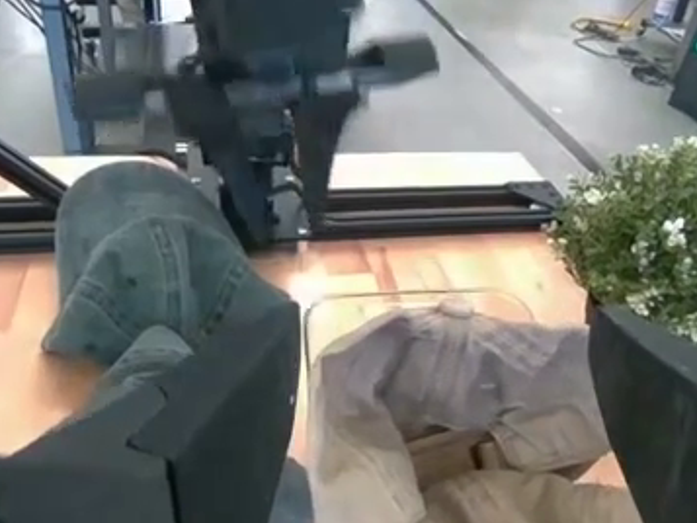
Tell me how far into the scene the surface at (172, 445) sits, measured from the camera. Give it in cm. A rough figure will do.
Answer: 6 cm
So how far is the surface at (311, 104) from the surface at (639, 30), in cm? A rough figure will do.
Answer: 485 cm
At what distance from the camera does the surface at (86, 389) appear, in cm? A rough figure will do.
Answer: 52 cm
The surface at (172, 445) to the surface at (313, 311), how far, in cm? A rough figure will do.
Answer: 55 cm
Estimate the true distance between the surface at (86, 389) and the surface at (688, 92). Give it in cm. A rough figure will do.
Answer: 374 cm
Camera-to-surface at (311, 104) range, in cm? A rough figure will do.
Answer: 33 cm
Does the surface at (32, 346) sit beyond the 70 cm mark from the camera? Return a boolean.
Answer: false
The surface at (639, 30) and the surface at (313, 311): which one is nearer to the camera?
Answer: the surface at (313, 311)
